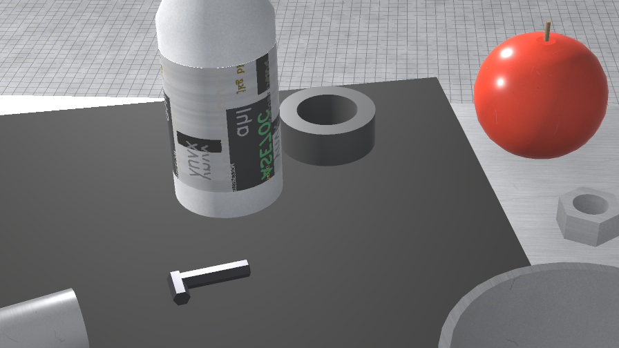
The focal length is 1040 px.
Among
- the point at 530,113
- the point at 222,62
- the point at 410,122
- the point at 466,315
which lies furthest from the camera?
the point at 410,122

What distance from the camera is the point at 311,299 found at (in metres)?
0.45

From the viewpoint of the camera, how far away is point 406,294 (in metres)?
0.45

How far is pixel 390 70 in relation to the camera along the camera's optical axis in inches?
100.64

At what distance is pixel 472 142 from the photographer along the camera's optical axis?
21.65 inches

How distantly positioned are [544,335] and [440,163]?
0.780 ft

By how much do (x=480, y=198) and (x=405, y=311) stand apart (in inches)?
3.62

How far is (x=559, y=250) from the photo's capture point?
47.1cm

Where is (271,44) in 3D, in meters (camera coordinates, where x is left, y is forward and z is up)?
(0.017, 0.467, 0.058)

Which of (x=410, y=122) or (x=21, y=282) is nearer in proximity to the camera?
(x=21, y=282)

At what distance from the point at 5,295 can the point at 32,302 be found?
5.1 centimetres

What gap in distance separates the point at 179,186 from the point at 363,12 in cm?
238.8

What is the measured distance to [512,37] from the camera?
0.53m

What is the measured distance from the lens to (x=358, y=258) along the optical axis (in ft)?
1.54

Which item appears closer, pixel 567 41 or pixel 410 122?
pixel 567 41

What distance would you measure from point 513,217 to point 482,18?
7.771 ft

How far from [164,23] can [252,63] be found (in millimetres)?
42

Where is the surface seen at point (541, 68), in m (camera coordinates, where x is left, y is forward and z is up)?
(-0.111, 0.498, 0.050)

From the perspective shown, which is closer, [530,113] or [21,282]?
[21,282]

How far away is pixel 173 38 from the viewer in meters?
0.45

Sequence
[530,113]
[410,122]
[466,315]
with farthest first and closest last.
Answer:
[410,122], [530,113], [466,315]

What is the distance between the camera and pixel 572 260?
46.5 centimetres

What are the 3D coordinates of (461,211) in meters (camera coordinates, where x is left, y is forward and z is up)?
(-0.073, 0.498, -0.018)
